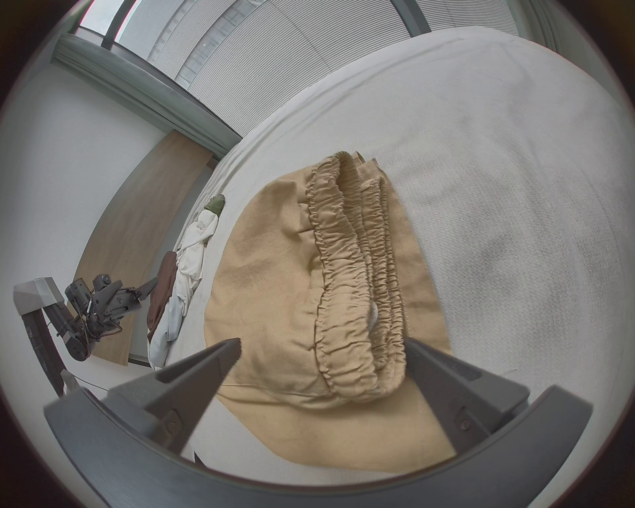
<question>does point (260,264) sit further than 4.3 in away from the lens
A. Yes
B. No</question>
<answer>A</answer>
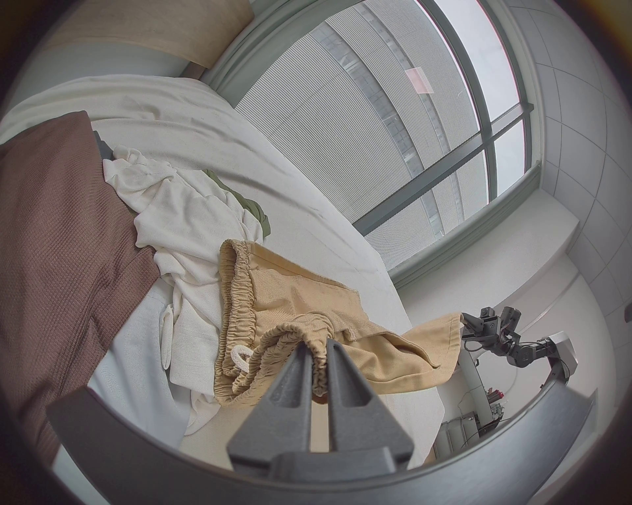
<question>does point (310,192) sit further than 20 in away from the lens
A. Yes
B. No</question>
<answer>A</answer>
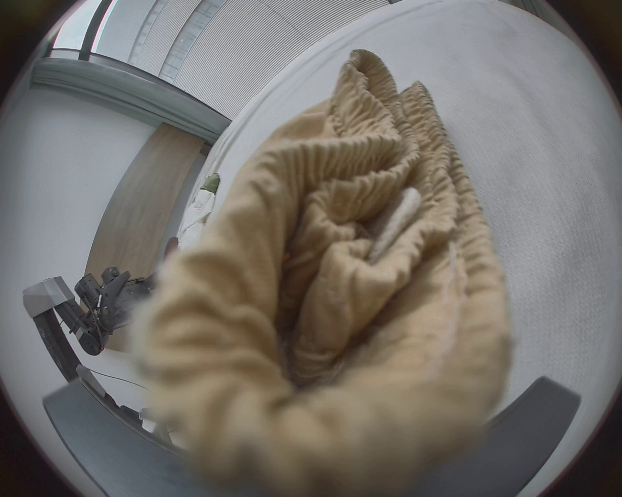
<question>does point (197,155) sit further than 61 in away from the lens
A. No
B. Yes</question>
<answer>A</answer>
